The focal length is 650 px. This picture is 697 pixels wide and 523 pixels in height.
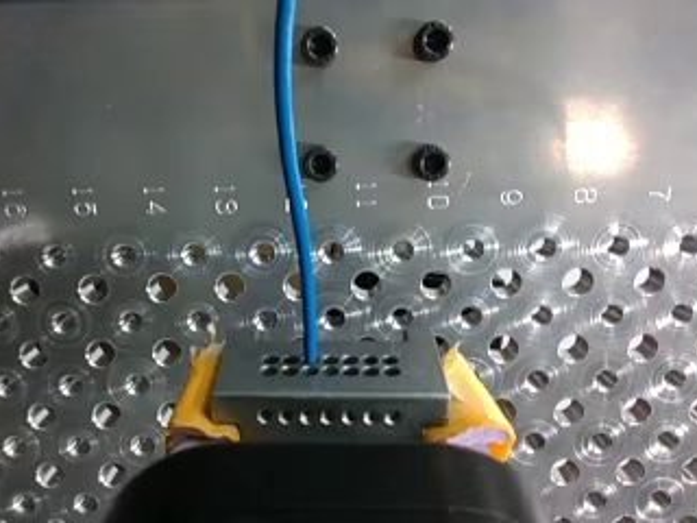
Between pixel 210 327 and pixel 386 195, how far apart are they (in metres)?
0.07

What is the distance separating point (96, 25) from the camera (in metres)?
0.17

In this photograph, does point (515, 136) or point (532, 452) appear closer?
point (515, 136)

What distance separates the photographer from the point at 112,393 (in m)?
0.20

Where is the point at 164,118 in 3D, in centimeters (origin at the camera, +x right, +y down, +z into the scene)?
(-5.0, -3.9, 17.9)

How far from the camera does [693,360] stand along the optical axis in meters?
0.20

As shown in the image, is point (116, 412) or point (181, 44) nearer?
point (181, 44)

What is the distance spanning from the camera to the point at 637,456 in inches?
8.01

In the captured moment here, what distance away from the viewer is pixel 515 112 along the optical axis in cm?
18.0

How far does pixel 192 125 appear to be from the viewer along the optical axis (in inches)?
7.08

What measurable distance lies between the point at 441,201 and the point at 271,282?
0.176 ft

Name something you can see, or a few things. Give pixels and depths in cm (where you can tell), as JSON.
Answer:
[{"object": "small grey connector", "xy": [329, 384], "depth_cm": 11.4}, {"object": "blue cable", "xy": [292, 164]}]

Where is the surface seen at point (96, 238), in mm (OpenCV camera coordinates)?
(-72, -7, 186)

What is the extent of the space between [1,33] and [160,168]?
0.176ft

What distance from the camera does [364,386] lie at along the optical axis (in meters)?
0.11

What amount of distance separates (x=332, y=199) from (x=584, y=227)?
0.07 m

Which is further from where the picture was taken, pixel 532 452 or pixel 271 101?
pixel 532 452

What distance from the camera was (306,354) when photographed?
12.1 cm
